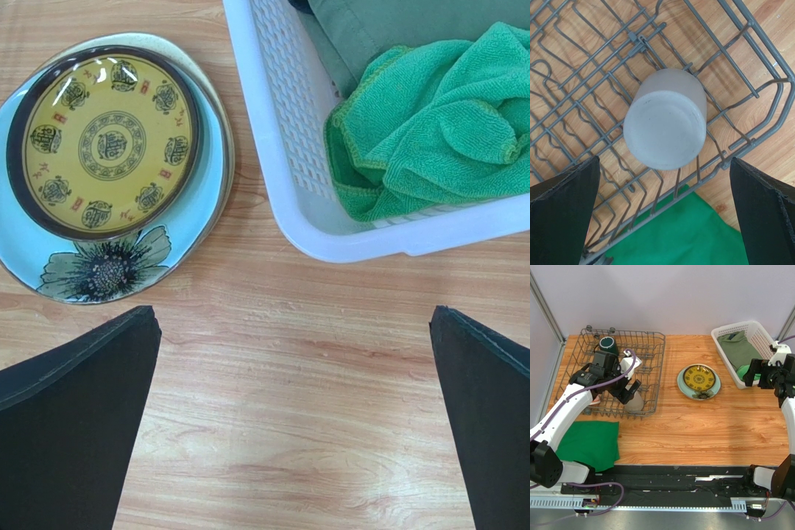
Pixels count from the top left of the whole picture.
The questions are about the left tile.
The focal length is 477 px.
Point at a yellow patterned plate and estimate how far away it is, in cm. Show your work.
Position in the image: (107, 142)
Edges: (103, 46), (103, 239)
Apparent size = 239 - 46 = 193 px
Physical size: about 14.8 cm
Depth = focal length * physical size / apparent size = 477 * 14.8 / 193 = 36.6 cm
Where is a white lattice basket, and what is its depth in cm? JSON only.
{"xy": [273, 166], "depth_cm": 25.2}
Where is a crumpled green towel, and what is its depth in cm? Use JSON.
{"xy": [494, 111], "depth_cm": 24.6}
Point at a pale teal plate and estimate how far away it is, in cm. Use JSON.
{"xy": [2, 227], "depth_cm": 35.5}
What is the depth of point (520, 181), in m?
0.24
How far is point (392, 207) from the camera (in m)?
0.30
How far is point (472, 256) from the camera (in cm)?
33.1
